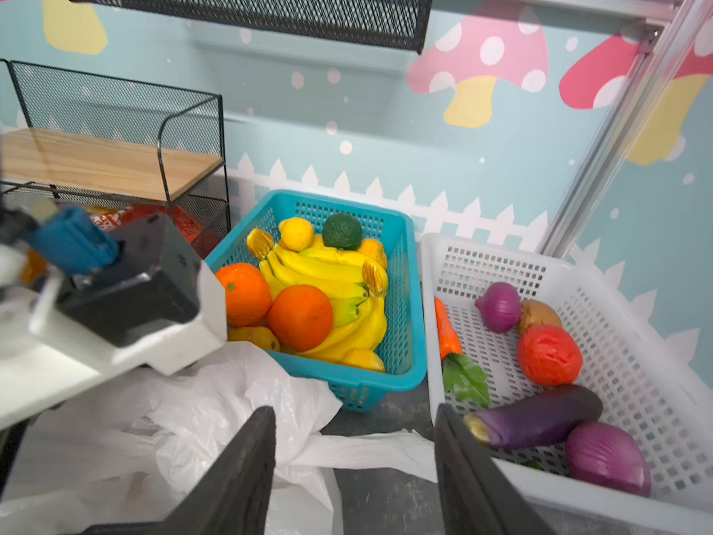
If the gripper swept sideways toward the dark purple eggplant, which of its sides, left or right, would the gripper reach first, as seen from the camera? left
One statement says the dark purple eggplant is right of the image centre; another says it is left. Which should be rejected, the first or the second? the second
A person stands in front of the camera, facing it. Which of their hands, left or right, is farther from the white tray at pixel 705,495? right
